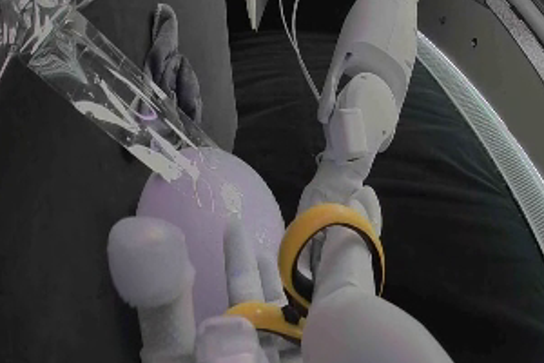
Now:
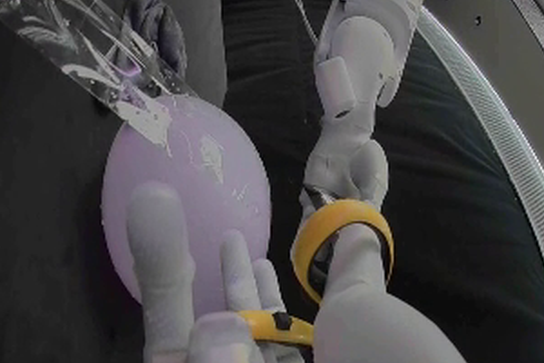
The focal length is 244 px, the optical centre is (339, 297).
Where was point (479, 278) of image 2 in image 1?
[488, 297]
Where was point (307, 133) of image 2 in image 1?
[314, 166]
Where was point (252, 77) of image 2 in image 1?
[261, 112]
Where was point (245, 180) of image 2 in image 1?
[265, 224]
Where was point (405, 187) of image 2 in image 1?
[411, 213]
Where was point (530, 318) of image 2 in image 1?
[540, 332]
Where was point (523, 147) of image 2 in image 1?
[524, 163]
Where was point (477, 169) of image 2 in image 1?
[481, 189]
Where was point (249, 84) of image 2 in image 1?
[257, 119]
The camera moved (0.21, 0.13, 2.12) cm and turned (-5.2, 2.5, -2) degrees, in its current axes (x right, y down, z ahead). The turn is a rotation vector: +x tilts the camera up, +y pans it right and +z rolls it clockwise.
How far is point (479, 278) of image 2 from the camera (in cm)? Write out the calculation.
Match in image 1: (488, 297)
Lens distortion: too large to triangulate
Estimated depth ≈ 100.8 cm
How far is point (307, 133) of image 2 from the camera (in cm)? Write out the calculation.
Match in image 1: (314, 166)
Lens distortion: too large to triangulate
Estimated depth ≈ 100.8 cm
